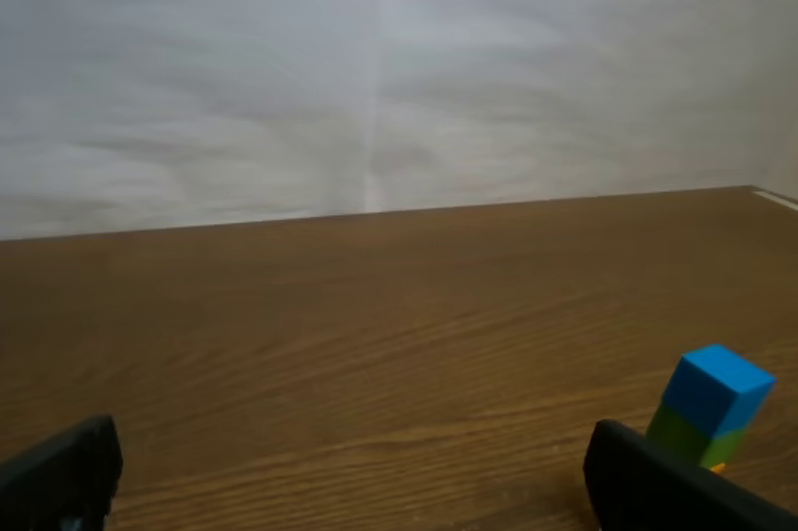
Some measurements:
Question: How far is the fingertip position from the blue cube near (x=717, y=385) in centimeters?
Answer: Roughly 20.7 centimeters

Question: Please say distance from gripper finger tip until the green cube near (x=690, y=439). Measure in centimeters.
Answer: Roughly 22.2 centimeters

